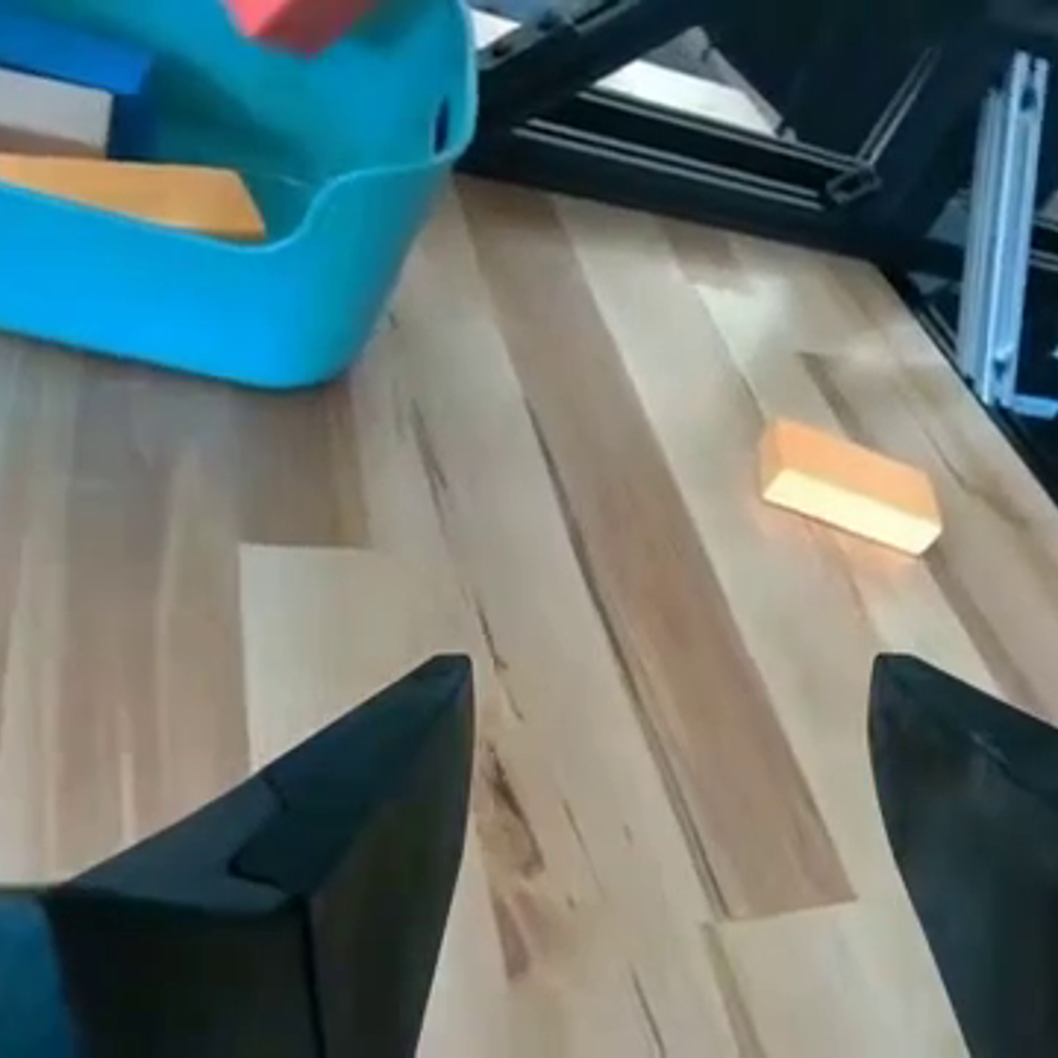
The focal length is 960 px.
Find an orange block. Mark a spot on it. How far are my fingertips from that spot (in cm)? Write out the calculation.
Where the fingertips would meet: pixel (682, 703), depth ~ 11.0 cm
Orange block: pixel (839, 483), depth ~ 31.1 cm
Forward = object depth - fingertip depth = 31.1 - 11.0 = 20.1 cm
Right of the fingertips ~ 7.0 cm
Down from the fingertips ~ -3.7 cm
Distance = sqrt(forward**2 + right**2 + down**2) = sqrt(20.1**2 + 7.0**2 + (-3.7)**2) = 21.6 cm
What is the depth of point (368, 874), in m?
0.070
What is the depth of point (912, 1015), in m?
0.206
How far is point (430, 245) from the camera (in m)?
0.340
